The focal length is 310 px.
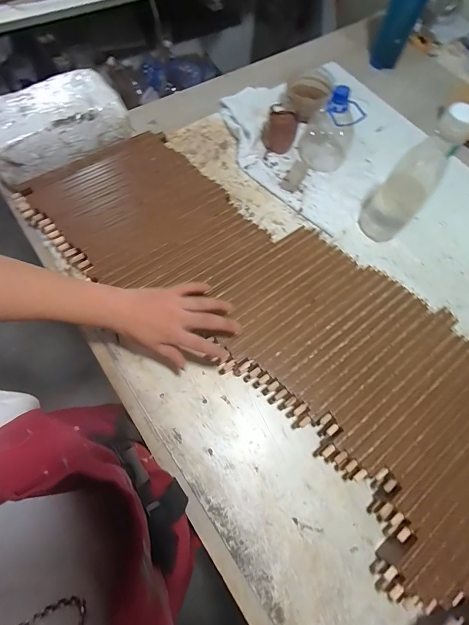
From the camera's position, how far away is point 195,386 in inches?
17.93

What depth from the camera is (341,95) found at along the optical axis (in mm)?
540

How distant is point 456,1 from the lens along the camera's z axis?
90.4 centimetres

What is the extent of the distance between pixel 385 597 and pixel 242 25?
7.002ft

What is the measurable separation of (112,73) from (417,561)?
1.878m

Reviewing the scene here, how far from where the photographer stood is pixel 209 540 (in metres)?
0.386

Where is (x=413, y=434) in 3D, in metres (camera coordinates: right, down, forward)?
(0.237, 0.161, 0.406)

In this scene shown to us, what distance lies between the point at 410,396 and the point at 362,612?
10.33 inches

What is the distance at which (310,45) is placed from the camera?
834 millimetres

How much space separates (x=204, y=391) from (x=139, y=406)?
94mm

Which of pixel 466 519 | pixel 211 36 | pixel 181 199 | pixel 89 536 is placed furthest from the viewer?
pixel 211 36

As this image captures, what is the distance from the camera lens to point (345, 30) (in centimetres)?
86.3

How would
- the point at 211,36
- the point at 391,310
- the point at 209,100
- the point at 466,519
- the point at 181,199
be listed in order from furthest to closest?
the point at 211,36, the point at 209,100, the point at 181,199, the point at 391,310, the point at 466,519

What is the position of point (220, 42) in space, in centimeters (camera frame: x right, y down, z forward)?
(-7.1, -133.2, 151.2)

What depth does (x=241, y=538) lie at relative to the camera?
385 mm

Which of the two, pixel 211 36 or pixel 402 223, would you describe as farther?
pixel 211 36

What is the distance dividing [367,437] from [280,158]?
550 millimetres

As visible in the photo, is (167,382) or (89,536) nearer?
(89,536)

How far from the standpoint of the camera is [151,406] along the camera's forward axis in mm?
439

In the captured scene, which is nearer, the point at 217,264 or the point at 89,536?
the point at 89,536

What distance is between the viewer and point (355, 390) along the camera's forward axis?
16.67 inches

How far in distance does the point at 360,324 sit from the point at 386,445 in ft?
0.549

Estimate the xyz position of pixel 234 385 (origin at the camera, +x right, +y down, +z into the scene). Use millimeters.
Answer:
(0, 110, 459)
